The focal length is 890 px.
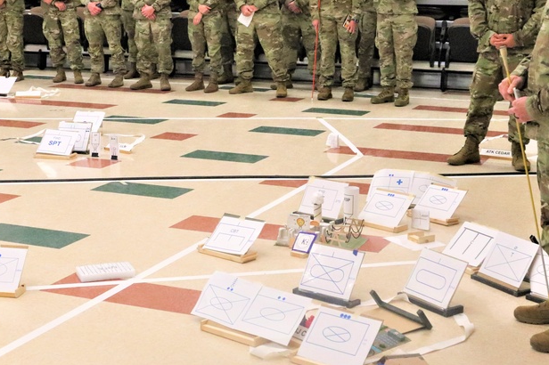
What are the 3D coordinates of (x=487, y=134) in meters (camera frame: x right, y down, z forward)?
(1.90, -0.42, 7.90)

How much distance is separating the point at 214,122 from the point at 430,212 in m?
3.68

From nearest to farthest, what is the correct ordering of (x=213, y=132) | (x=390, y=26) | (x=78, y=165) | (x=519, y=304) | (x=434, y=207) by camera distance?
(x=519, y=304) < (x=434, y=207) < (x=78, y=165) < (x=213, y=132) < (x=390, y=26)

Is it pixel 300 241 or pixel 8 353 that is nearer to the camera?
pixel 8 353

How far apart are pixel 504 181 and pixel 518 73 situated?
2716mm

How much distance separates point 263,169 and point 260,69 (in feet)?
18.5

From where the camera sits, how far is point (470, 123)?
6.42 m

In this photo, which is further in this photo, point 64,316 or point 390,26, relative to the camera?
point 390,26

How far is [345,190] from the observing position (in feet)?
15.9

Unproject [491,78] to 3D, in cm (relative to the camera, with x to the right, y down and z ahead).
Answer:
(152, -73, 622)

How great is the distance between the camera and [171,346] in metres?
3.28

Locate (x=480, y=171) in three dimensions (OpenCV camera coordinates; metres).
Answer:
(1.48, -0.08, 6.36)

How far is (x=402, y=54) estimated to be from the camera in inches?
367

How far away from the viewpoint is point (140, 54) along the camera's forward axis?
10765 mm

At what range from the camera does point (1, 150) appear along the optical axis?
6.95 m

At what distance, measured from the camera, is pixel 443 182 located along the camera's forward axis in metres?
5.34

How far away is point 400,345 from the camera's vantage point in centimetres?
332

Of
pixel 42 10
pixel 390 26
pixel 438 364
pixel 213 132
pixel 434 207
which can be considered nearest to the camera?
pixel 438 364

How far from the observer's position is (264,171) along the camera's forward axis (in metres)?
6.21

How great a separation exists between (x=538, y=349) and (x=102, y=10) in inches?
330

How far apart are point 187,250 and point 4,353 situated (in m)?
1.37

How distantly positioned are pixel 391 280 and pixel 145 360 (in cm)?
135
